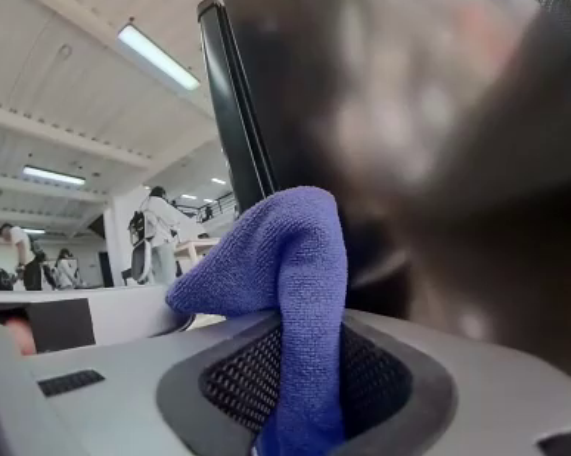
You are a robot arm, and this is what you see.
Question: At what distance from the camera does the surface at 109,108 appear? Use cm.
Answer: about 266 cm

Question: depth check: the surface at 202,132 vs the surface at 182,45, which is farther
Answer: the surface at 202,132

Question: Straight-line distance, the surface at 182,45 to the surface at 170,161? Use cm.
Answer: about 248 cm

